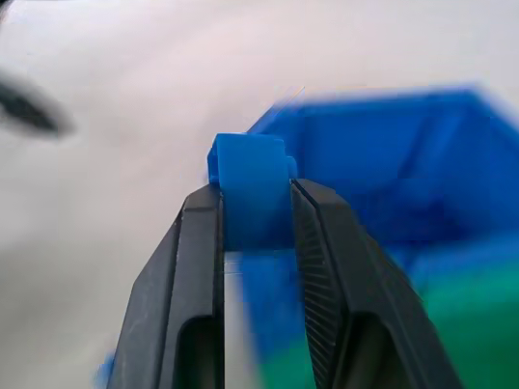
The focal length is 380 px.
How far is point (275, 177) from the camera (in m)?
0.100
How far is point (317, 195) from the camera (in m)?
0.085
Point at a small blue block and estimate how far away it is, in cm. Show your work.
Location: (252, 186)
Endpoints: (251, 134), (251, 249)
Size in pixels = 249 − 134 = 115 px
True size ≈ 3.0 cm
Distance from the camera = focal length × true size / size in pixels = 380 × 3.0 / 115 = 9.9 cm
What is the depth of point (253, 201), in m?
0.096
